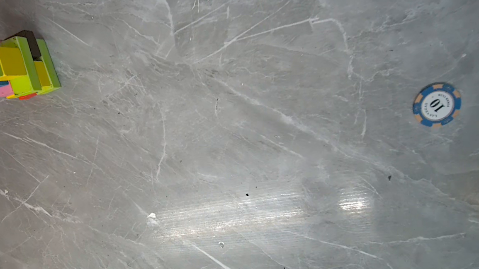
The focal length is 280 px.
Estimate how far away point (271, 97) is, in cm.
31.5
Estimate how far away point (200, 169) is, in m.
0.35
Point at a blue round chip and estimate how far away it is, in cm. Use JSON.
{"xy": [436, 104], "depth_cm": 27.8}
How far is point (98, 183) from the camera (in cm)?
39.8
